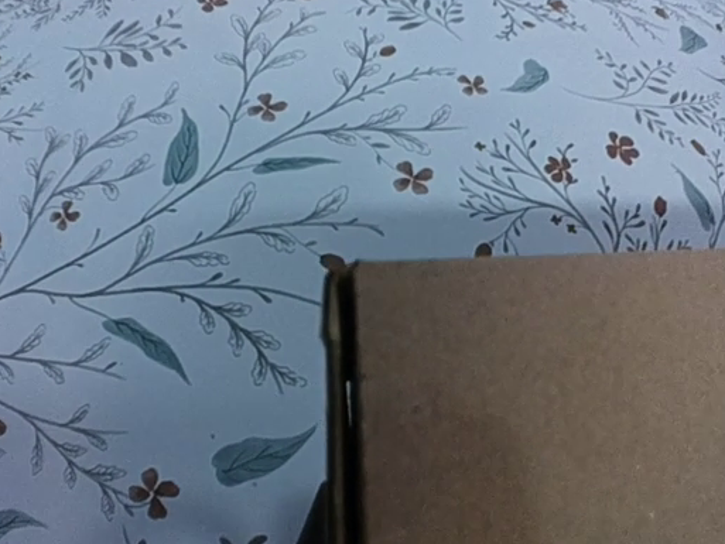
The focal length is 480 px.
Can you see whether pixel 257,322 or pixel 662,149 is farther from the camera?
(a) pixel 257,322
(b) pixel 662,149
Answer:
(b)
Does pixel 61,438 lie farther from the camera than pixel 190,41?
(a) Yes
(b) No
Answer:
(b)
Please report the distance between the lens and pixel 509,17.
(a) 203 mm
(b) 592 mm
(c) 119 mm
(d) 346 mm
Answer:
(a)
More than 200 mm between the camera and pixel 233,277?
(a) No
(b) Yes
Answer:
(a)
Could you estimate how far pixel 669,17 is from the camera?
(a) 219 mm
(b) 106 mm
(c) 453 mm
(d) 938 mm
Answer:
(a)
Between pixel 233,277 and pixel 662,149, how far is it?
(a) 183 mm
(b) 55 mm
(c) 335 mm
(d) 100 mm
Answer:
(a)
